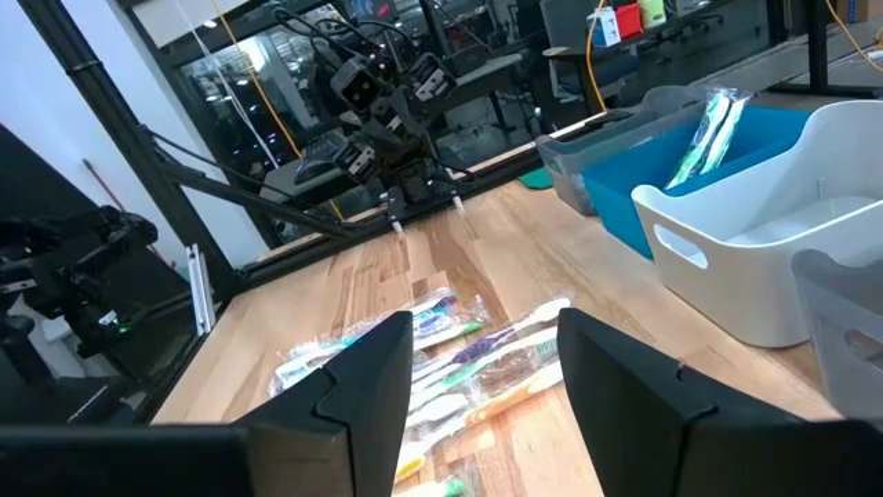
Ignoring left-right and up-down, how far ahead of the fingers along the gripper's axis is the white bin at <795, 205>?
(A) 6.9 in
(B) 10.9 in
(B) 10.9 in
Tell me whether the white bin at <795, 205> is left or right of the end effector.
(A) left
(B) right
(B) right
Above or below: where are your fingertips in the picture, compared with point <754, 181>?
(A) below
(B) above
(A) below
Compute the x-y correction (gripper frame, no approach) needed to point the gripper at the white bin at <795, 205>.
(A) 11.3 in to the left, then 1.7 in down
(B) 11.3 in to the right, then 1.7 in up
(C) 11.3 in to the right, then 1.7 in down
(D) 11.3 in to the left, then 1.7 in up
(C) 11.3 in to the right, then 1.7 in down
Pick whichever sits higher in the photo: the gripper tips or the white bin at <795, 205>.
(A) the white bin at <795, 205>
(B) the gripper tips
(A) the white bin at <795, 205>
